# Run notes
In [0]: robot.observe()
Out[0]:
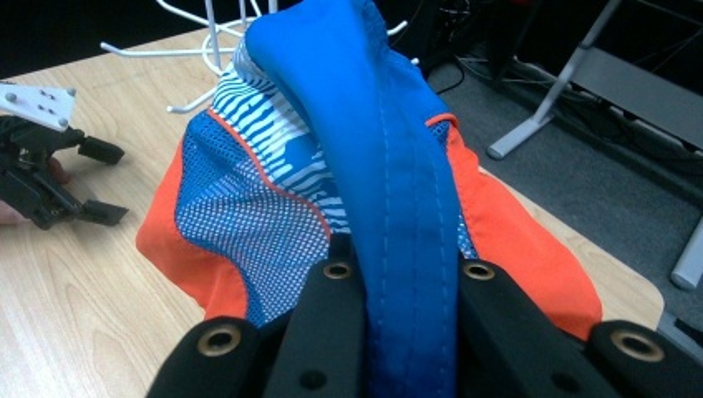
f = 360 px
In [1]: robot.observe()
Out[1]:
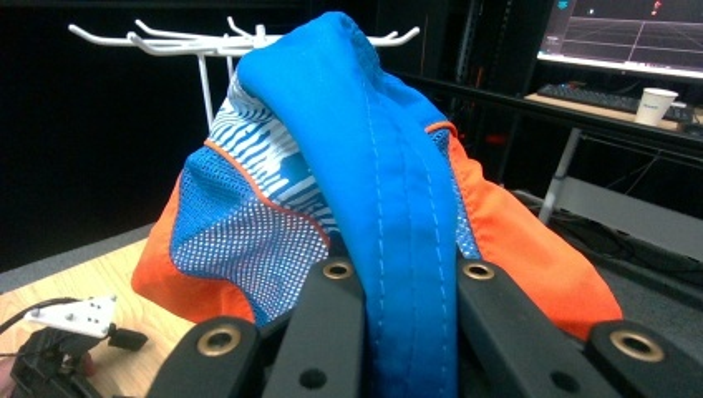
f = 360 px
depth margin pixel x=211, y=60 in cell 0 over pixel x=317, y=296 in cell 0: 0.527 m
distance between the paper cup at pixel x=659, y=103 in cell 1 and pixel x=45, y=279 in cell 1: 1.483 m
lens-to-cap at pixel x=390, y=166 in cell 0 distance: 0.077 m
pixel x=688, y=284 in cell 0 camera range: 1.183 m
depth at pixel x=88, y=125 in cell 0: 0.473 m
